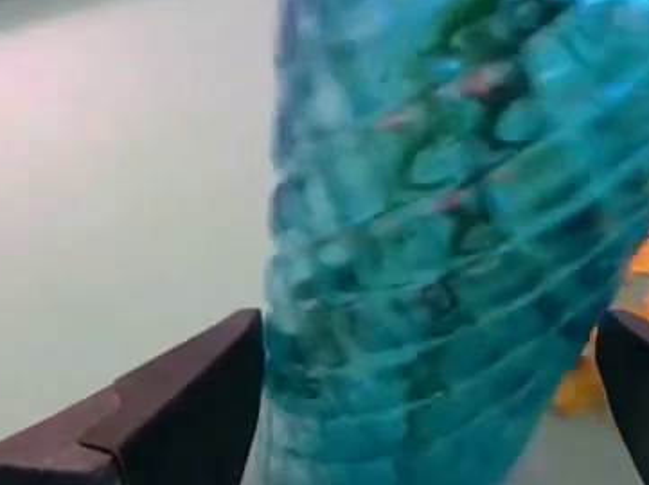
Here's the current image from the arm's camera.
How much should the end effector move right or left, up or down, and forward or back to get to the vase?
Right 0.005 meters, up 0.054 meters and back 0.030 meters

